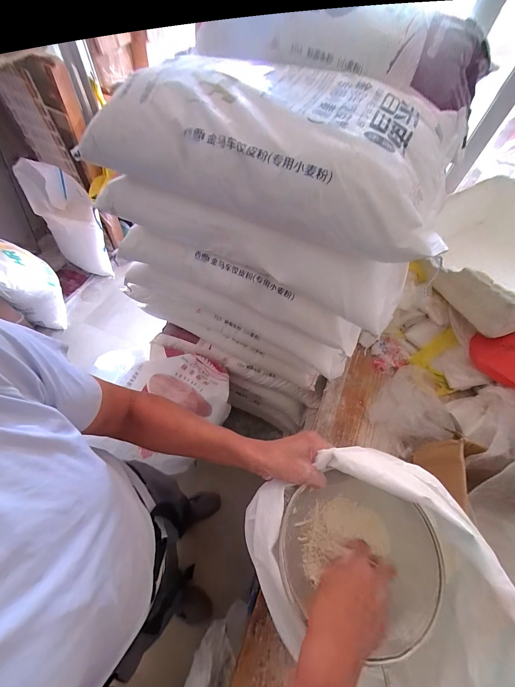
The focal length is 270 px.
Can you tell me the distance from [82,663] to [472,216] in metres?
1.40

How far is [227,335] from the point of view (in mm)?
959

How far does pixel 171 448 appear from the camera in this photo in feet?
1.48

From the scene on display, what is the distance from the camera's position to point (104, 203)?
676 millimetres

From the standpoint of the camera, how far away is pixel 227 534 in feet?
4.20

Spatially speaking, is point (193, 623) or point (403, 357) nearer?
point (403, 357)

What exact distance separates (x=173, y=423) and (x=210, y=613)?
1.20m

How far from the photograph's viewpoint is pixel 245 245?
0.59 m

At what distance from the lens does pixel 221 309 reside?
83.1cm

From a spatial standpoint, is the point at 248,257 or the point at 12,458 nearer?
the point at 12,458

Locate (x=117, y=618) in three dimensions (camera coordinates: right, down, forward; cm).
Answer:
(-15.5, 30.5, 30.2)

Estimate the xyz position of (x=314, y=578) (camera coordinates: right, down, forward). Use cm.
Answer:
(8.4, 34.4, 39.8)

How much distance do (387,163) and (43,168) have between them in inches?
68.68

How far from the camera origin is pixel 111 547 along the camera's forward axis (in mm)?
292

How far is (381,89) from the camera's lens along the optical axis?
531 mm

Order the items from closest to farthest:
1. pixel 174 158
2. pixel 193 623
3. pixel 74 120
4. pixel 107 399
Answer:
pixel 107 399 → pixel 174 158 → pixel 193 623 → pixel 74 120

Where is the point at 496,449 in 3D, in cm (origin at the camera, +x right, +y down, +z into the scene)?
(55.1, 24.6, 62.8)

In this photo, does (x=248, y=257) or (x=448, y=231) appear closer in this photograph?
(x=248, y=257)

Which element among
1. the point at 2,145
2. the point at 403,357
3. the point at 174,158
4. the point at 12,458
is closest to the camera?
the point at 12,458

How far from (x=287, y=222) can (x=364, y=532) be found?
54.5 centimetres

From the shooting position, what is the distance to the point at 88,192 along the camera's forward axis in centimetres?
153.8

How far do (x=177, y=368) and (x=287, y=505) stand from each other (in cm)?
73.1

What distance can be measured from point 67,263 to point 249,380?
5.266 ft
